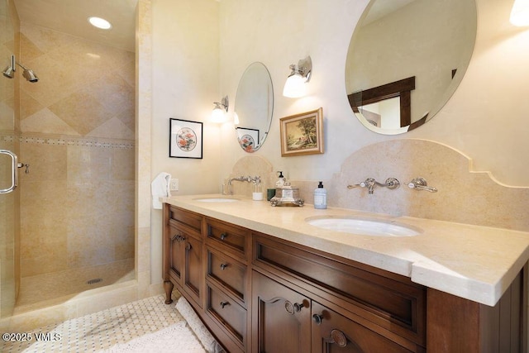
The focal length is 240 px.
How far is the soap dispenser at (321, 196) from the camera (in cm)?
132.6
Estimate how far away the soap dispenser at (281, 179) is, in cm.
150.4
